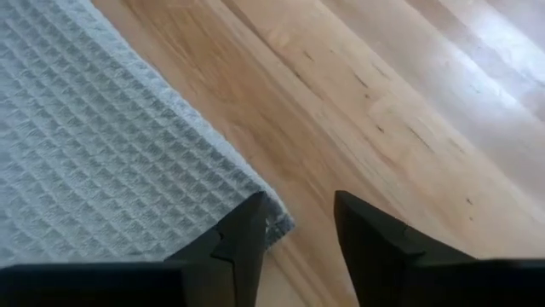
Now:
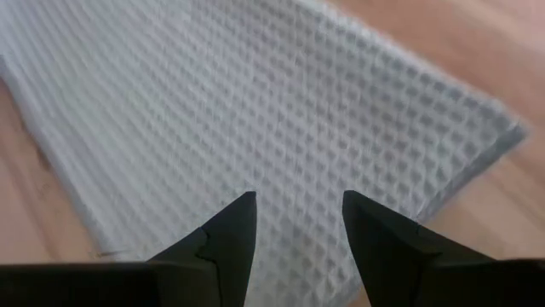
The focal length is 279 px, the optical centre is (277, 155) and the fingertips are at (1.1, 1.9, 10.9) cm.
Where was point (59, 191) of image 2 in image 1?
out of view
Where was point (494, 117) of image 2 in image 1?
[269, 203]
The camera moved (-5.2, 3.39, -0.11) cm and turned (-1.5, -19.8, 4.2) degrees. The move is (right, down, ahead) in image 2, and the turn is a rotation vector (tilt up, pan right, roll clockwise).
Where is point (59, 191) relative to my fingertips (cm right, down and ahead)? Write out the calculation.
In image 1: out of view, so can't triangulate
Depth ≈ 17.2 cm
Right of the camera ≈ -13.7 cm
Down from the camera ≈ 2.3 cm
Offset = (right, down, depth) - fingertips = (-13.7, 2.3, 17.2) - (1.1, 1.9, 10.9) = (-14.8, 0.4, 6.3) cm
Between the fingers? no
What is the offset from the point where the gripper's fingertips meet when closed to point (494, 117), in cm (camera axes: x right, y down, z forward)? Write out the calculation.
In image 1: (269, 203)
Lens distortion: small
Corrected for the turn = (269, 203) rotated by (1.5, 19.8, -4.2) degrees = (372, 195)
Parallax in x = 372 - 494 = -122 px
Pixels from centre = 372 - 277 = 95 px
Depth = (focal length * move right - pixels from centre * move ahead) / parallax = (279 * (-5.2) - 95 * (-0.11)) / (-122) = (-1450.8 - (-10.45)) / (-122) = -1440.35 / (-122) = 11.8 cm
Right of the camera = (x - centre x) * depth / focal length = (494 - 277) * 11.8 / 279 = 9.2 cm
Down from the camera = (y - centre y) * depth / focal length = (117 - 155) * 11.8 / 279 = -1.6 cm
Offset = (right, down, depth) - fingertips = (9.2, -1.6, 11.8) - (1.1, 1.9, 10.9) = (8.1, -3.5, 0.9) cm
Between the fingers? no
